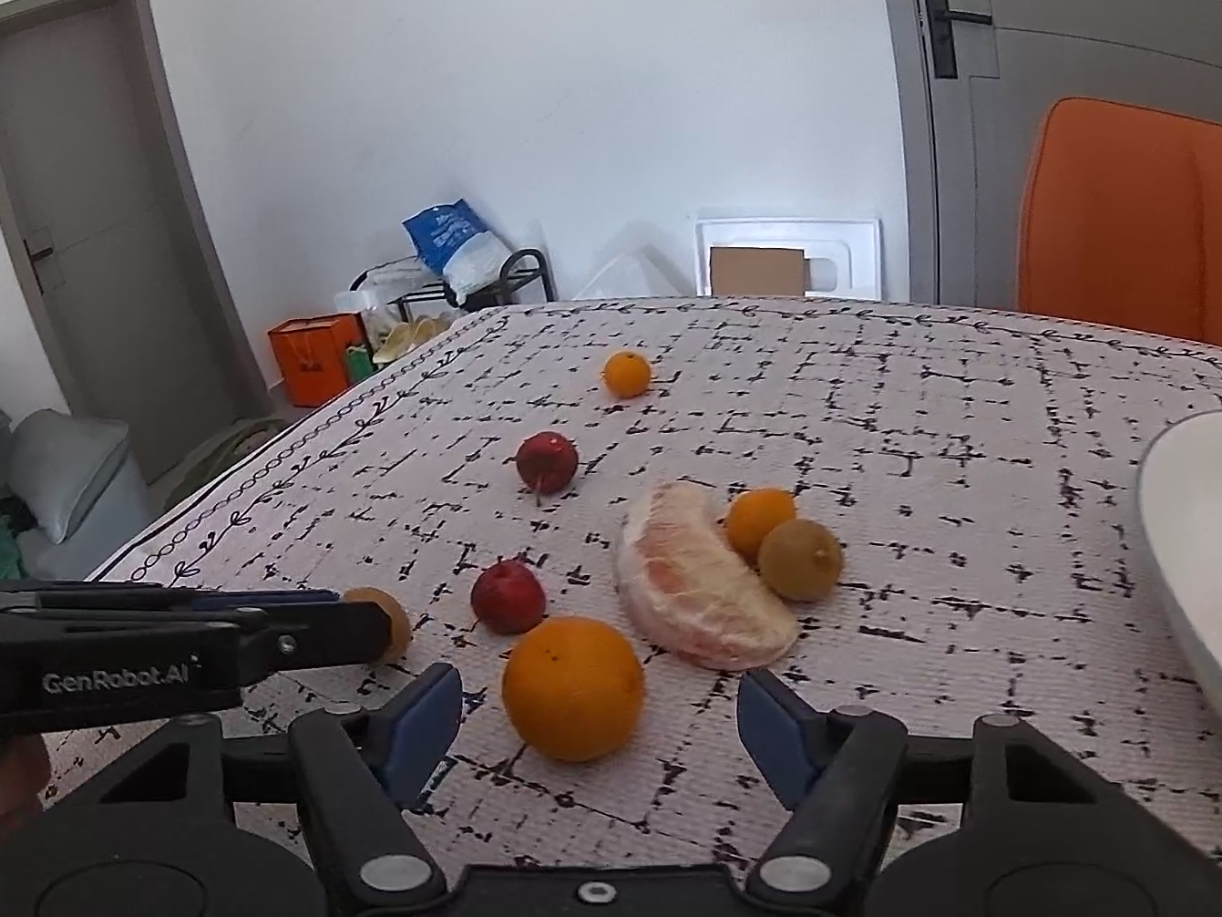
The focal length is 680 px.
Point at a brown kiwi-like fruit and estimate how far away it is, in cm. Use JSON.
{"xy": [797, 560], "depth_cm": 20.4}
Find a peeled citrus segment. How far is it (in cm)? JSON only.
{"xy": [686, 589], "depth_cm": 20.3}
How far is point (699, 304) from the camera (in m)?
0.46
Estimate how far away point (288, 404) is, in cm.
258.6
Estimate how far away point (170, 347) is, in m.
2.21
